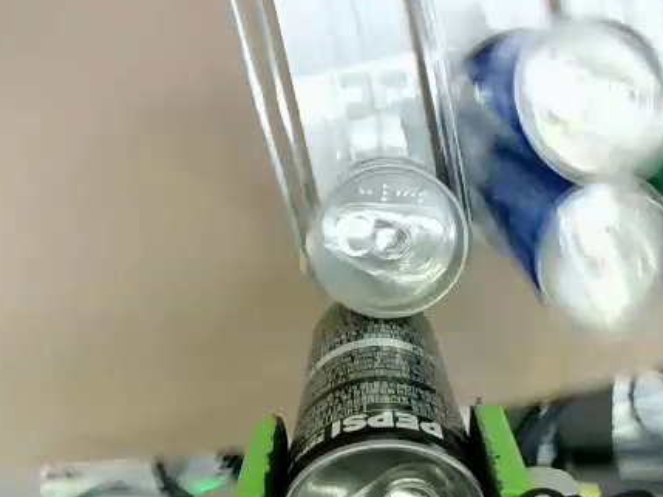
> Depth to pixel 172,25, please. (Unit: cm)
28.5 cm.
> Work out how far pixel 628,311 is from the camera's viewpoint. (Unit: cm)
17.3 cm.
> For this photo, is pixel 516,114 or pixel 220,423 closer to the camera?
Pixel 516,114.
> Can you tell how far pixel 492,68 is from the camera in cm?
18.7 cm.
